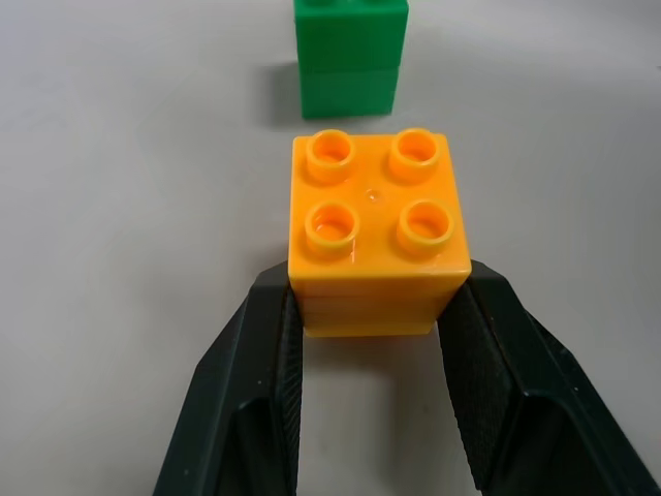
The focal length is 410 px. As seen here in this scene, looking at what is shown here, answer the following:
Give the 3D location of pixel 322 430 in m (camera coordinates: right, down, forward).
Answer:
(-0.002, 0.040, 0.090)

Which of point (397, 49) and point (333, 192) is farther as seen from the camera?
point (397, 49)

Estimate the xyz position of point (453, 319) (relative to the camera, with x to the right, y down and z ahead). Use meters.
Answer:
(0.026, 0.015, 0.084)

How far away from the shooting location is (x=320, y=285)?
7.9cm

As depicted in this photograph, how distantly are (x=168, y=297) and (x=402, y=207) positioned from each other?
6.6cm

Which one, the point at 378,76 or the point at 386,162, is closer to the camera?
the point at 386,162

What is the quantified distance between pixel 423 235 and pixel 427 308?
18 millimetres

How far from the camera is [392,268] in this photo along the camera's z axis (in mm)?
75

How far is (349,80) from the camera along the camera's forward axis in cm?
12.9

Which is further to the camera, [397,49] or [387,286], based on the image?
[397,49]

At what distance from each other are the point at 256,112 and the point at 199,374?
10.4 cm

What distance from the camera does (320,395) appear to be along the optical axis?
9.3cm

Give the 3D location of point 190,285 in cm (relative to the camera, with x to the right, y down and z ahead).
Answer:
(-3.7, 1.0, 10.9)

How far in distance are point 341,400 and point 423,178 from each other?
52mm

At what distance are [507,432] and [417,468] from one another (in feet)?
0.108

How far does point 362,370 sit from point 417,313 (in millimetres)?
19

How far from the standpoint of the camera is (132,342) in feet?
0.336

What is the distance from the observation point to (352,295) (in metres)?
0.081

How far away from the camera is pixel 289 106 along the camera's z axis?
5.68 inches

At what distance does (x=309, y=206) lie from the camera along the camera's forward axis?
0.082 metres

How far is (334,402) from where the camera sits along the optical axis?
9.2 centimetres
